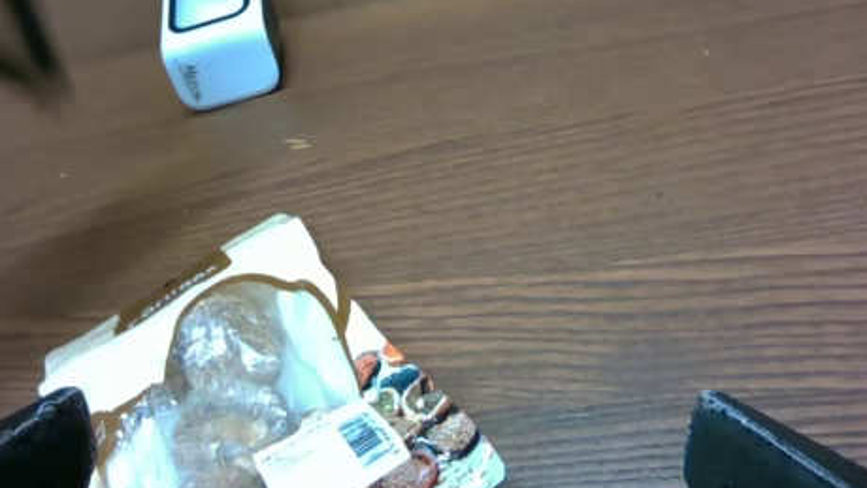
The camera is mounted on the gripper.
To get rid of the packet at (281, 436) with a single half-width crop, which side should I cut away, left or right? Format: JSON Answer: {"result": "left"}
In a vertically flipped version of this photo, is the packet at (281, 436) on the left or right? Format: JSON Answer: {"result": "left"}
